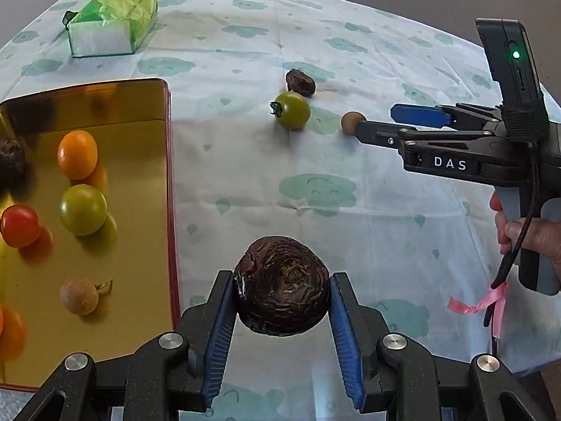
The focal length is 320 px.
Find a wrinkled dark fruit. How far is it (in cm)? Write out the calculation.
Location: (281, 280)
Opposite edges: (281, 236), (281, 335)
Size in pixels = 335 − 236 = 99 px
True size ≈ 3.6 cm
Distance = focal length × true size / size in pixels = 320 × 3.6 / 99 = 11.6 cm
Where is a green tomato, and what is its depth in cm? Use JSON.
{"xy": [84, 209], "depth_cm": 18.5}
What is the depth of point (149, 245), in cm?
20.9
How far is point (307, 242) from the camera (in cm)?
23.5
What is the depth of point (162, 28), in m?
0.402
